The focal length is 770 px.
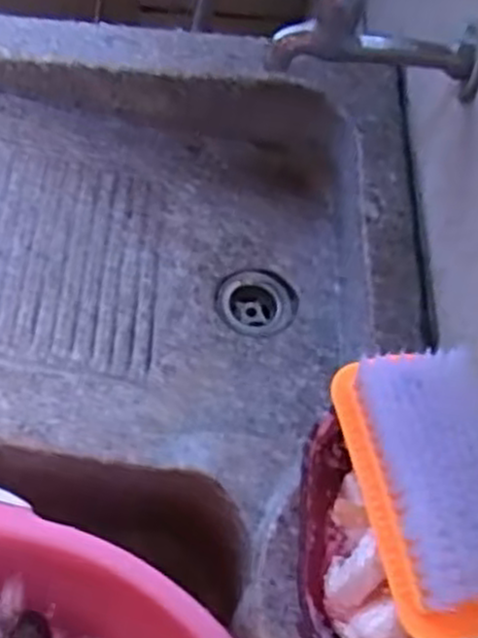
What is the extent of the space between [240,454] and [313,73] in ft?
1.113

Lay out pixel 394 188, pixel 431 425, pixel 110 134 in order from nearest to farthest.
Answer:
pixel 431 425
pixel 394 188
pixel 110 134

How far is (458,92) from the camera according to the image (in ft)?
1.736

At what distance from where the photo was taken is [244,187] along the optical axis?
700 millimetres

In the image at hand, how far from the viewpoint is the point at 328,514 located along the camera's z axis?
0.419 m

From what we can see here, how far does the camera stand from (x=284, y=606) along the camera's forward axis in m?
0.437

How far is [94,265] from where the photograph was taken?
616 mm

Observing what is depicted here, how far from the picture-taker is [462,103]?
527 mm

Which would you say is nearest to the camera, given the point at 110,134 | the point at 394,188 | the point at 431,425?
the point at 431,425

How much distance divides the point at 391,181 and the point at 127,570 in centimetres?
34.6

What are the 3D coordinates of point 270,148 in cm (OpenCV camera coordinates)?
(2.7, -15.6, 71.2)

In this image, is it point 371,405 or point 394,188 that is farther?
point 394,188

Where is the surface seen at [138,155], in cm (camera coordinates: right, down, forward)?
(-9.1, -14.7, 68.3)

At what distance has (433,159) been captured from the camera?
57.1 centimetres

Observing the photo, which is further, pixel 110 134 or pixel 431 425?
pixel 110 134

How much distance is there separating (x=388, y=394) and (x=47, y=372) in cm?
27.2

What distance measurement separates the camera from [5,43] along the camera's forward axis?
62.7 cm

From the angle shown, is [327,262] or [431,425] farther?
[327,262]

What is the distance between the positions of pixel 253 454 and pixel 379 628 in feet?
0.529

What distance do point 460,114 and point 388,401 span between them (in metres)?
0.246

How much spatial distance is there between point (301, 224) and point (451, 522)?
38.4 cm

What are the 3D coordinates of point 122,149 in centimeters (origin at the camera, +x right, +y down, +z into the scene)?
(-10.4, -15.2, 68.0)

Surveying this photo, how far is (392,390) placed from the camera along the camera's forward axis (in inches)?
14.95
